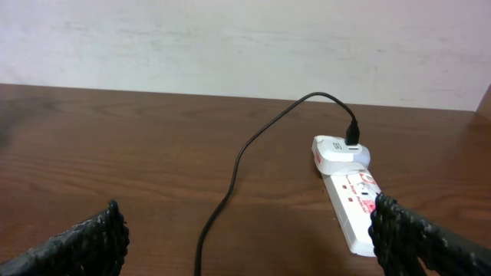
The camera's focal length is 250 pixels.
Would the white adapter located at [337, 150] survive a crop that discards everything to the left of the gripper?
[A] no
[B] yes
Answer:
[B] yes
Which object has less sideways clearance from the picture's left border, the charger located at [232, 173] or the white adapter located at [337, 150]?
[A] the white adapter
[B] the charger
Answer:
[B] the charger
